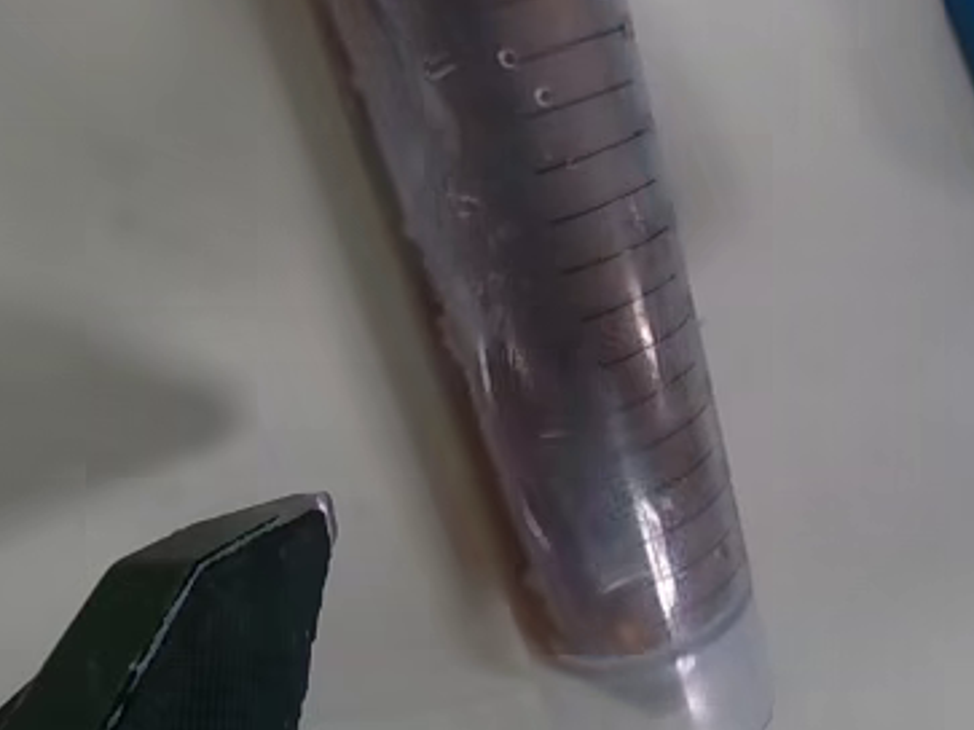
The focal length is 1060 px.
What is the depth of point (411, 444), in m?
0.117
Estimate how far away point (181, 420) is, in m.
0.106
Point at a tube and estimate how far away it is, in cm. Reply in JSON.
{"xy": [546, 277], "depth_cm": 10.2}
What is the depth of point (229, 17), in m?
0.097
